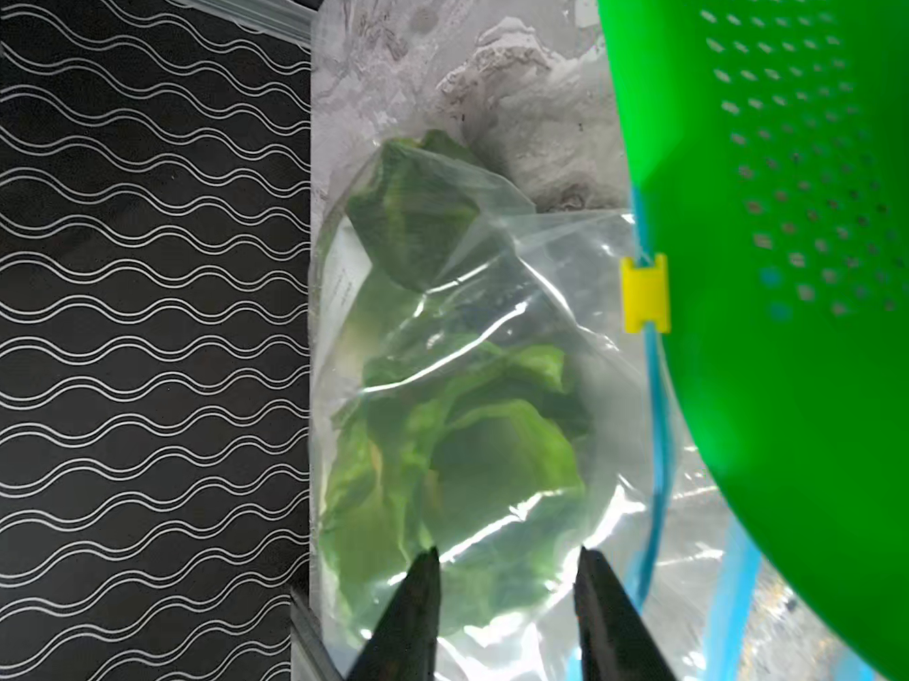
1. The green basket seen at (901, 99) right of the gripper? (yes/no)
Yes.
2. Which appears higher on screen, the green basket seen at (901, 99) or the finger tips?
The green basket seen at (901, 99).
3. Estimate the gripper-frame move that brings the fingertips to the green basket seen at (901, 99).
Right 11.1 cm, up 8.2 cm, forward 8.3 cm.
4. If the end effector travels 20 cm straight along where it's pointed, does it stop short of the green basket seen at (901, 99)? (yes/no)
No.
